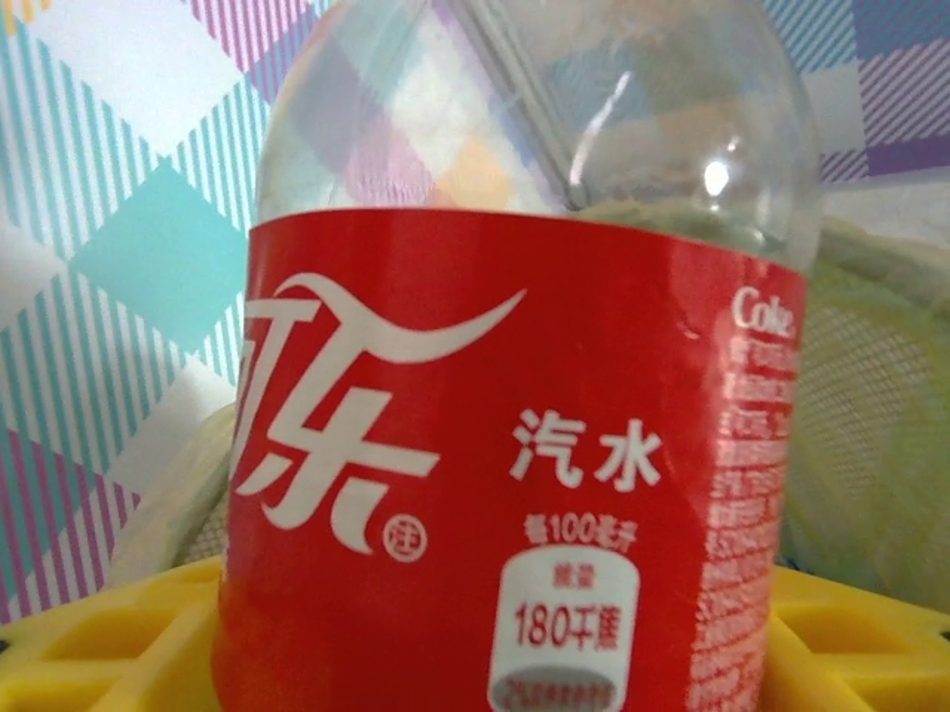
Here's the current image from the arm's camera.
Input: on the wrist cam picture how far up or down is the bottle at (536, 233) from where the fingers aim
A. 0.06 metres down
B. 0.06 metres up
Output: B
